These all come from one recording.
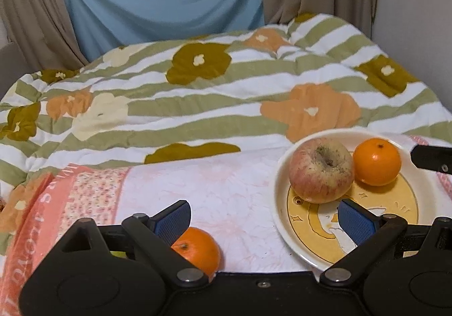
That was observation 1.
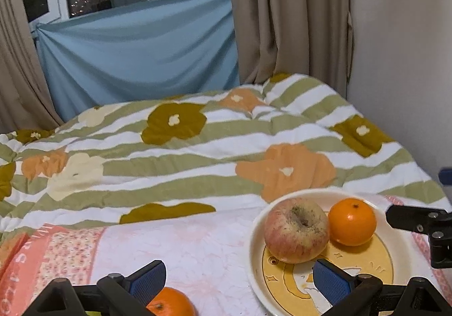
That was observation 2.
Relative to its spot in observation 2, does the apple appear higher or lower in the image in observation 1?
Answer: higher
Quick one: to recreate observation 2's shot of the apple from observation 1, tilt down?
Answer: no
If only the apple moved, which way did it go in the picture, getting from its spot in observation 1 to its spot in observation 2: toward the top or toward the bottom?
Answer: toward the bottom
